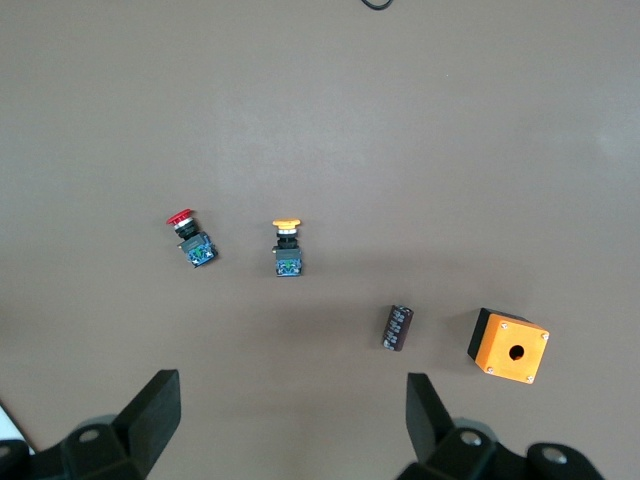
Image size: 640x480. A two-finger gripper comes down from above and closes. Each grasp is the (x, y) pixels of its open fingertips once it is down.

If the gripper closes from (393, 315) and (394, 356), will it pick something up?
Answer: No

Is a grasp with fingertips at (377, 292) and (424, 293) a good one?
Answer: No

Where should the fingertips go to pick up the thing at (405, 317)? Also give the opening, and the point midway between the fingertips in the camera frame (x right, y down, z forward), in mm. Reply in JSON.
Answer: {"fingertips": [[380, 321], [412, 329]], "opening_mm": 50, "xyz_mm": [110, 125, 576]}

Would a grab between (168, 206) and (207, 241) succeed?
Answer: No

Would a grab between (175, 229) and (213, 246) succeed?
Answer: No

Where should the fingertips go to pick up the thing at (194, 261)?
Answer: [[168, 249], [217, 220]]

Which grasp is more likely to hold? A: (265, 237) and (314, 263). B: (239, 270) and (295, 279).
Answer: A

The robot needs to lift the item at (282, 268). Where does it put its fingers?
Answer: [[267, 246], [307, 246]]

